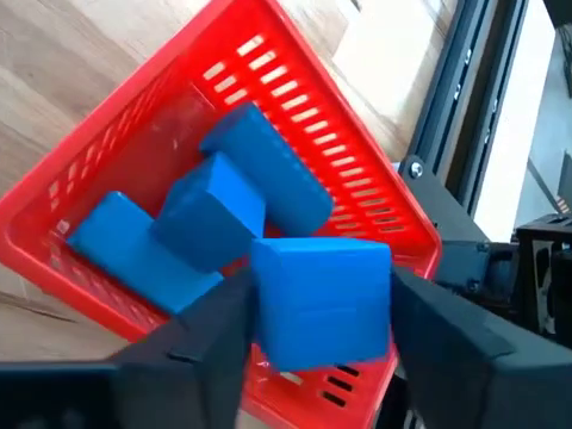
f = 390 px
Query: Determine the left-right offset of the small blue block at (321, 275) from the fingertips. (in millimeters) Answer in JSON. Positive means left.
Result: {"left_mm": 3}
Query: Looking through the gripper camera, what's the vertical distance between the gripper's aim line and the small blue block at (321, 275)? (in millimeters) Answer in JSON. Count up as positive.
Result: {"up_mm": 11}
